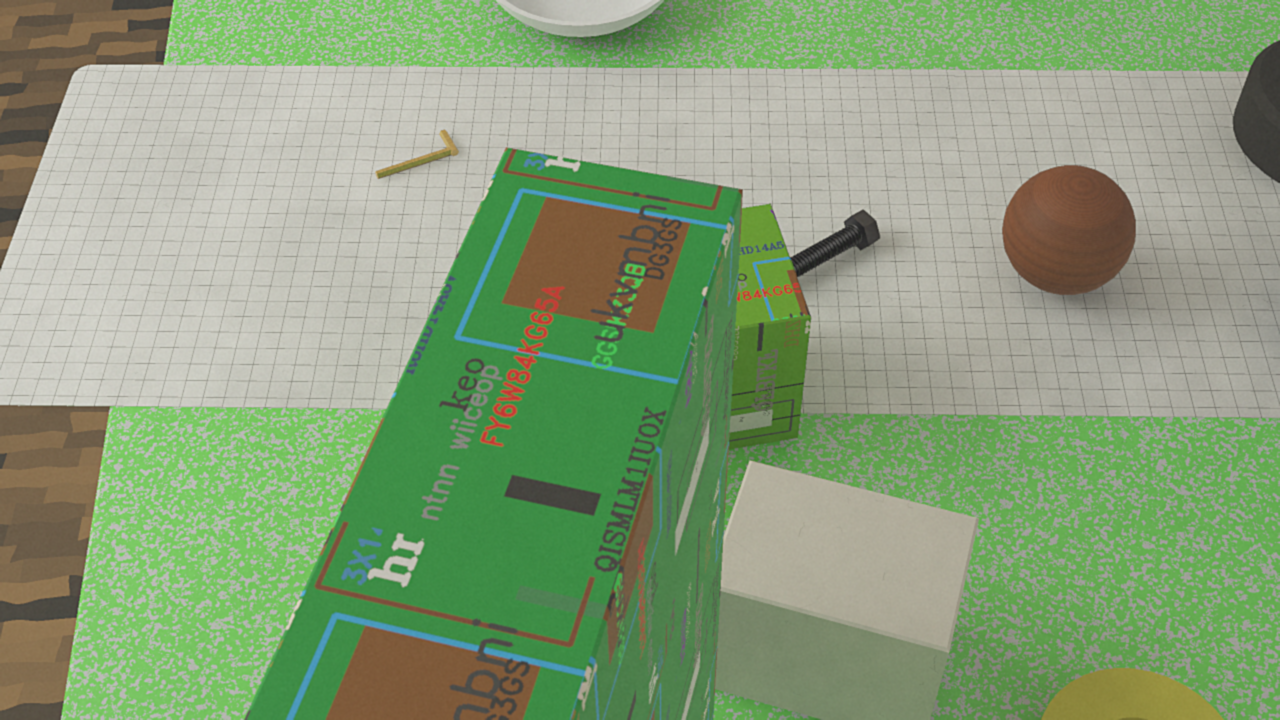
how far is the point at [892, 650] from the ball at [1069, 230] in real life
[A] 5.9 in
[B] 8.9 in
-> [B] 8.9 in
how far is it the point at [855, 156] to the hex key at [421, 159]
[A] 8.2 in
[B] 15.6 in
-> [A] 8.2 in
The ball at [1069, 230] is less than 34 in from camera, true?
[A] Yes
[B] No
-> [A] Yes
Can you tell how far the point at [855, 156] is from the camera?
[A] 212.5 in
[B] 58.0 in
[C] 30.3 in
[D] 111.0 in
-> [C] 30.3 in
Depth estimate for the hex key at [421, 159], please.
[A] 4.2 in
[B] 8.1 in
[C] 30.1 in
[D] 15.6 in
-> [C] 30.1 in
